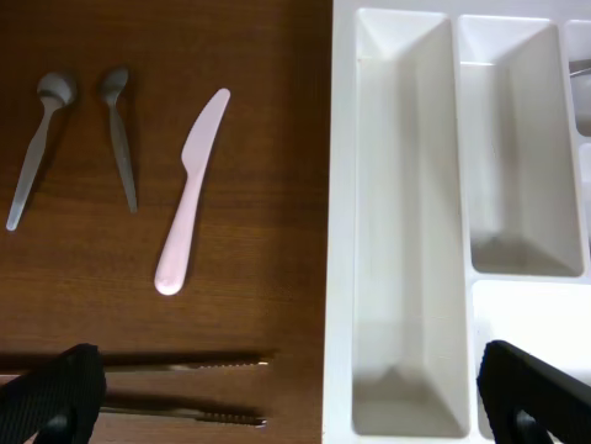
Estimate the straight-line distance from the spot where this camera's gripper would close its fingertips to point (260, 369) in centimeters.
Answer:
20.9

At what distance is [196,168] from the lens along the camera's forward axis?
12.57 inches

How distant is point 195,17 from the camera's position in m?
0.352

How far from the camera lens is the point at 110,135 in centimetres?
32.5

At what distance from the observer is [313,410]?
284 mm

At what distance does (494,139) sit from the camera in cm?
33.3

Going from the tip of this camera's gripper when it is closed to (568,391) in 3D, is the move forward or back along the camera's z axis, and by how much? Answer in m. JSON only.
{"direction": "back", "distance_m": 0.027}

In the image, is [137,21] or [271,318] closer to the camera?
[271,318]

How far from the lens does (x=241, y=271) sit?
0.999 feet

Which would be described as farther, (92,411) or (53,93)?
(53,93)

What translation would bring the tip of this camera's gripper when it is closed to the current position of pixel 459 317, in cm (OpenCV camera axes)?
(10.8, 2.8, 16.4)

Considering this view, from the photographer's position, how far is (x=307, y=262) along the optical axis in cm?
30.7

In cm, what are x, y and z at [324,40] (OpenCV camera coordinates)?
(2.5, -15.9, 35.0)

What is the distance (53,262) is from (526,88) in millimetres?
402

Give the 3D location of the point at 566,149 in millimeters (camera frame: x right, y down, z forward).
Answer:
(194, -52, 285)

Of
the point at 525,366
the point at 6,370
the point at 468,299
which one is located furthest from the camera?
the point at 6,370

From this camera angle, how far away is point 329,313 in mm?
251

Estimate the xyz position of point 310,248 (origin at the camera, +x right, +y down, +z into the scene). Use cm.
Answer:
(1.2, 2.1, 31.0)

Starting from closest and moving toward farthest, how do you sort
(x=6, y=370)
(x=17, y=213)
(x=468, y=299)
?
1. (x=468, y=299)
2. (x=6, y=370)
3. (x=17, y=213)

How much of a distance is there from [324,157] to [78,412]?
269 mm

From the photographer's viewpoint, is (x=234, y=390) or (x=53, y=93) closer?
(x=234, y=390)

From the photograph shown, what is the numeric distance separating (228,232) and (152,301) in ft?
0.251

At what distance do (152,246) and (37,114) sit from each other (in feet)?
0.496

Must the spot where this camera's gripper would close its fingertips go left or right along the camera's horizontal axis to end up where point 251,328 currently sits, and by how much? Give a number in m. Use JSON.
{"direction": "left", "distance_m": 0.031}

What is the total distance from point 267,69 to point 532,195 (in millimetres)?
239

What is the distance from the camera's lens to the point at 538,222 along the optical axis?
0.305 metres

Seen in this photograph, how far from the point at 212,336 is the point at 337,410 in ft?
0.350
